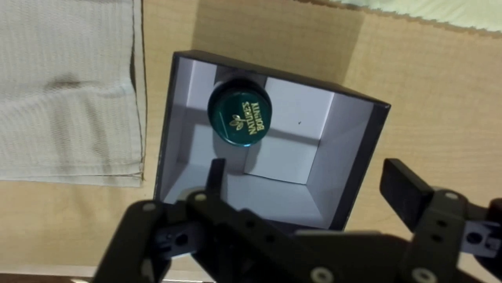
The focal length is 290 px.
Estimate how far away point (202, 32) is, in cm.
27.6
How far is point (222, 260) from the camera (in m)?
0.098
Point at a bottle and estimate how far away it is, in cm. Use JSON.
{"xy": [239, 105], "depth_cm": 19.1}
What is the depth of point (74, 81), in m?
0.274
